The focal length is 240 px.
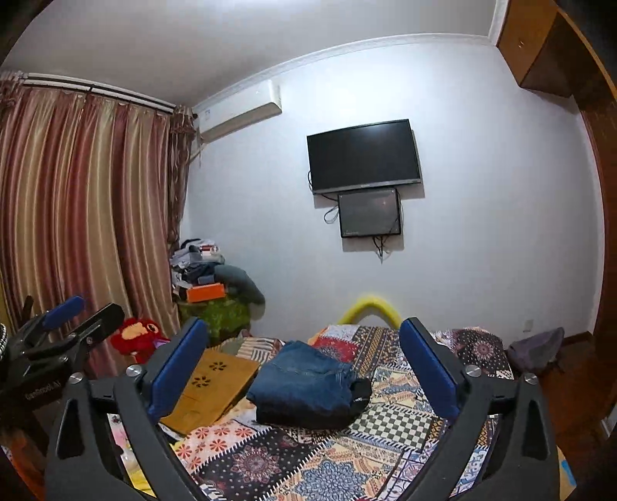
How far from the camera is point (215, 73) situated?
149.8cm

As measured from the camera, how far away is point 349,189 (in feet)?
4.763

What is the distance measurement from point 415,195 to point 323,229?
65.4 centimetres

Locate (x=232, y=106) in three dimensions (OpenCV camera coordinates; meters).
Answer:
(-0.578, -1.247, 1.660)

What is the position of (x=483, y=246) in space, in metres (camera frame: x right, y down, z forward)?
(1.148, -0.060, 1.186)

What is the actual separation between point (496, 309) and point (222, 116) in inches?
101.40

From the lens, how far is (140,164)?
59.20 inches

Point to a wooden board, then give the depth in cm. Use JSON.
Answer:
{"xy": [210, 385], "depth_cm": 75.9}

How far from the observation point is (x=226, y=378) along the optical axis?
0.822 meters

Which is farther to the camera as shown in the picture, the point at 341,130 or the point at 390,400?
the point at 341,130

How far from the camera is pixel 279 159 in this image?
66.25 inches

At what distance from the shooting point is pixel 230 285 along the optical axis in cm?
165.9

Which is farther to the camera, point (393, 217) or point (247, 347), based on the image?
point (393, 217)

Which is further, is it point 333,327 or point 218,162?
point 218,162

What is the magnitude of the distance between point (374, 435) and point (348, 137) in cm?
154.1

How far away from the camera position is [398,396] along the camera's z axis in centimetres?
48.6

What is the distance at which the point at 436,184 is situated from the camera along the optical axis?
1.274 meters

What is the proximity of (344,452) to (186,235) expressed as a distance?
2210 millimetres
